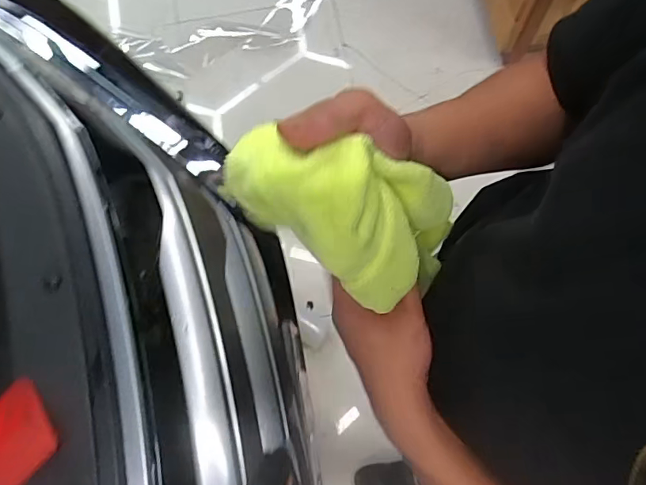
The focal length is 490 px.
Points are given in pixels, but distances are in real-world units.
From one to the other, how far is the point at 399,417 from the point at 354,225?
7.02 inches

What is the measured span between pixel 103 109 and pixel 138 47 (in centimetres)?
131.3

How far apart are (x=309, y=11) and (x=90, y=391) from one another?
1.746 meters

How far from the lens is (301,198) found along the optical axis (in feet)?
0.857

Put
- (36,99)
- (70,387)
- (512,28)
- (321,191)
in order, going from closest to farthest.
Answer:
(321,191) → (70,387) → (36,99) → (512,28)

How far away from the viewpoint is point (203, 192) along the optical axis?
65.7cm

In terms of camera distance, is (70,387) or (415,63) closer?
(70,387)

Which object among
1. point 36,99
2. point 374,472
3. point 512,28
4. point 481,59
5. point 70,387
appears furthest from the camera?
point 481,59

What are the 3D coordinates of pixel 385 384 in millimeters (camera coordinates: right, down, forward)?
(49, 110, 376)

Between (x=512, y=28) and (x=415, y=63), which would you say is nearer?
(x=512, y=28)

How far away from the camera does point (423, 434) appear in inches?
14.36

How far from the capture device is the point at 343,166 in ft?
0.858

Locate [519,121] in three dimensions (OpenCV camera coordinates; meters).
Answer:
(0.164, -0.101, 0.403)

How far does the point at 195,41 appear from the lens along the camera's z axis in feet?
5.834

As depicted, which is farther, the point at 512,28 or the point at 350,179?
the point at 512,28

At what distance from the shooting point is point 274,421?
0.592 metres

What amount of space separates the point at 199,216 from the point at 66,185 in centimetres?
16.0

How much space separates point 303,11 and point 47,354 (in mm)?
1722

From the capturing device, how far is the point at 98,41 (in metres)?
0.749

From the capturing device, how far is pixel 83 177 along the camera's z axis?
54.7 centimetres

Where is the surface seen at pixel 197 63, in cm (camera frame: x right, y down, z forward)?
(-45.9, -65.5, 178.6)

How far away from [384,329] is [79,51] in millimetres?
623

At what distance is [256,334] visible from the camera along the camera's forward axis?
63.4 cm
